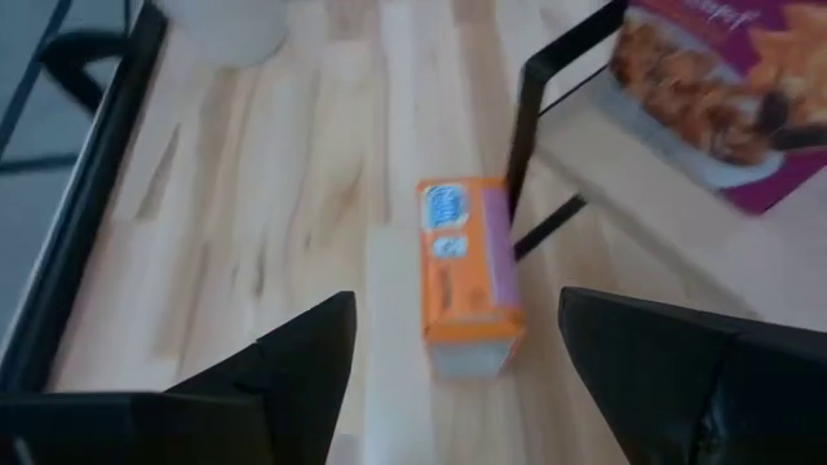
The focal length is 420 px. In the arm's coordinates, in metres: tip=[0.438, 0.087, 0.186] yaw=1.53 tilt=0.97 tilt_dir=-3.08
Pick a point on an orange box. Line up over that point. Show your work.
Orange box: at (472, 310)
Going straight down, the gripper lands at: (476, 434)
Offset right in the image ≈ 0.004 m
Offset up in the image ≈ 0.020 m
Image right, in the arm's axes = (cos(yaw), sin(yaw)) = (cos(1.53), sin(1.53)) = (0.041, 0.999)
Image up, in the arm's axes = (-sin(yaw), cos(yaw)) = (-0.999, 0.041)
Move = offset right · image right + offset up · image up = 0.004 · (0.041, 0.999) + 0.020 · (-0.999, 0.041) = (-0.020, 0.005) m
New position = tip + move = (0.438, 0.087) + (-0.020, 0.005) = (0.418, 0.092) m
Distance to move = √((-0.020)² + 0.005²) = 0.021 m
Already lined up (within 0.02 m)? 0.021 ≥ 0.02, so no
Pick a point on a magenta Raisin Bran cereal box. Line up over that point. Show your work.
Magenta Raisin Bran cereal box: at (719, 65)
Going straight down, the gripper lands at: (476, 434)
Offset right in the image ≈ 0.086 m
Offset up in the image ≈ 0.070 m
Image right, in the arm's axes = (cos(yaw), sin(yaw)) = (cos(1.53), sin(1.53)) = (0.041, 0.999)
Image up, in the arm's axes = (-sin(yaw), cos(yaw)) = (-0.999, 0.041)
Move = offset right · image right + offset up · image up = 0.086 · (0.041, 0.999) + 0.070 · (-0.999, 0.041) = (-0.066, 0.089) m
New position = tip + move = (0.438, 0.087) + (-0.066, 0.089) = (0.372, 0.176) m
Distance to move = √((-0.066)² + 0.089²) = 0.111 m
Already lined up (within 0.02 m)? 0.111 ≥ 0.02, so no
